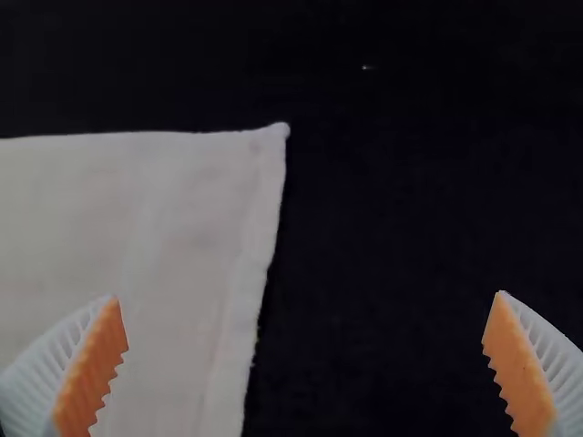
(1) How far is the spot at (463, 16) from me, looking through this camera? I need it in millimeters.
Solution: 314 millimeters
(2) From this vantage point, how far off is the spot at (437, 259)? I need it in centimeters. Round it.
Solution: 24 centimeters
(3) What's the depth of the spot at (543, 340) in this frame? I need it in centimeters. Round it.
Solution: 10 centimeters
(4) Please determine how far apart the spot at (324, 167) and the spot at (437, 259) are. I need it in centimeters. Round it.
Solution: 8 centimeters
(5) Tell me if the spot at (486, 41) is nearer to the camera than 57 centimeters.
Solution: Yep
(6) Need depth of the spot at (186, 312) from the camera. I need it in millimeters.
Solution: 243 millimeters
